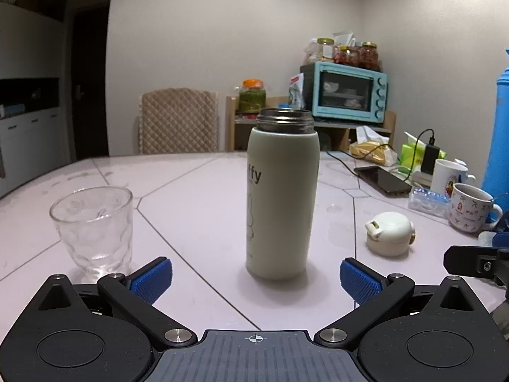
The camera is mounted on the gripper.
Q: Find a bottle. Give the pixel, then the depth in millimeters.
A: (281, 195), 229 mm
